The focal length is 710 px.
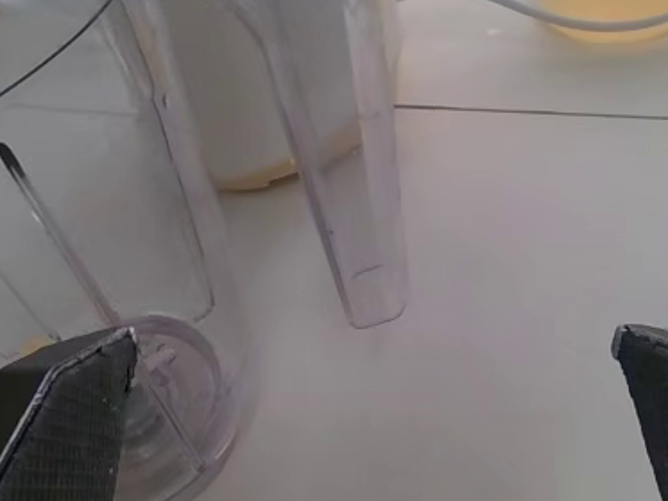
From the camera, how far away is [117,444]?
0.288ft

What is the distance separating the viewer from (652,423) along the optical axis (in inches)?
3.64

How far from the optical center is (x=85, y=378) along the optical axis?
0.079 metres

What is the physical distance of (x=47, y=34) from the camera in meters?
0.113

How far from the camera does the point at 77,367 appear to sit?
7.9cm

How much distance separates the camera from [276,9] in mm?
141

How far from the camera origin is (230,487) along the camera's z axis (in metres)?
0.231
